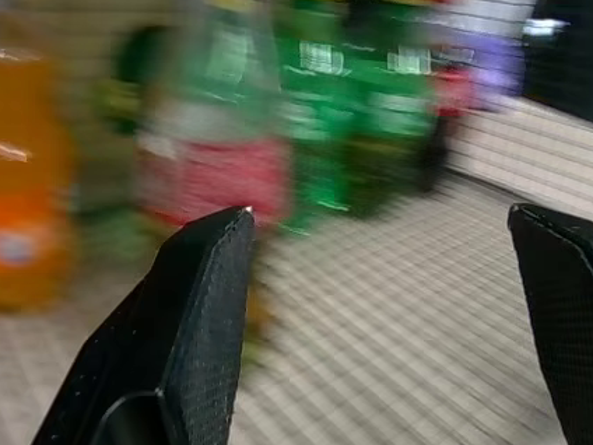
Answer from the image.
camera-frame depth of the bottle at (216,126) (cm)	19
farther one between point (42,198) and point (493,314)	point (493,314)
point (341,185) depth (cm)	36
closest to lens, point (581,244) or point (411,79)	point (581,244)
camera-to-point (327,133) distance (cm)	31
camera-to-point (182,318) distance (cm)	7
